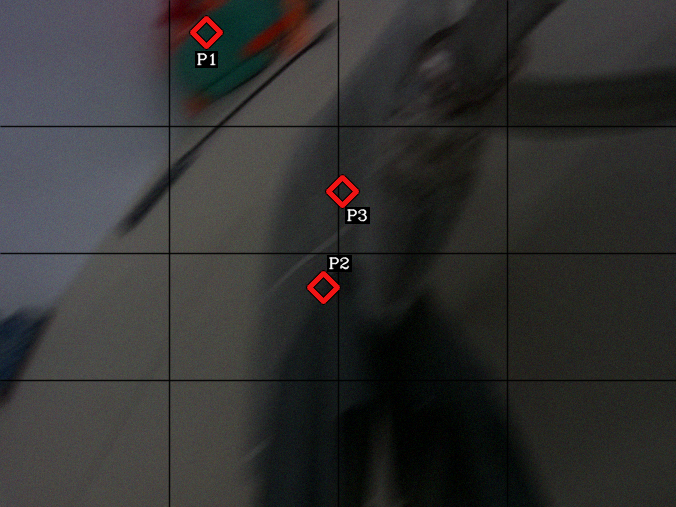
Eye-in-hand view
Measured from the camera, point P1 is 51.6 cm away.
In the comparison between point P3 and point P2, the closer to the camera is point P2.
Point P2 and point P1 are 54.8 cm apart.
